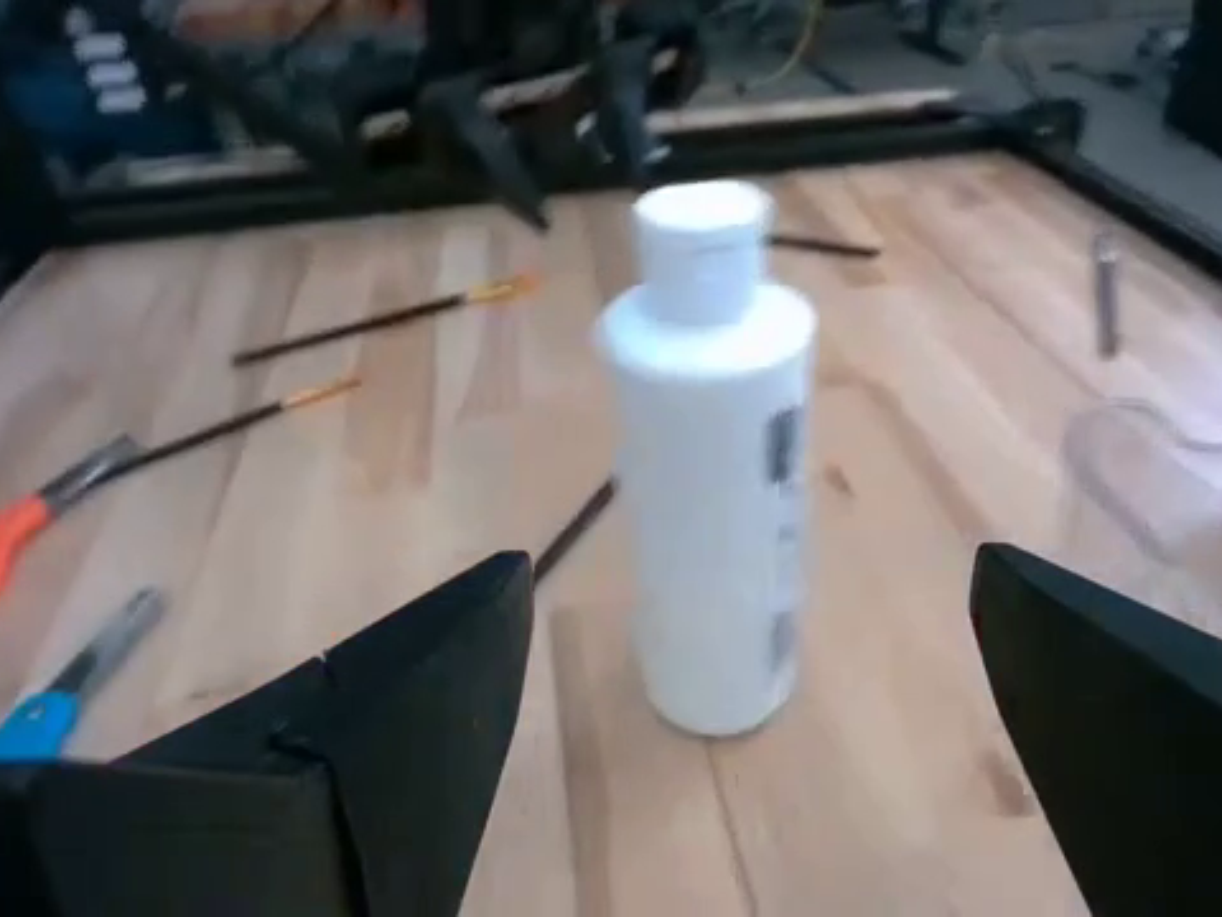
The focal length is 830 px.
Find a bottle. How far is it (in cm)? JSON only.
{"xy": [709, 459], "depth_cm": 19.0}
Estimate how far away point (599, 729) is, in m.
0.262
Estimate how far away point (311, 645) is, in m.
0.292
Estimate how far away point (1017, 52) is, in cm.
412.8
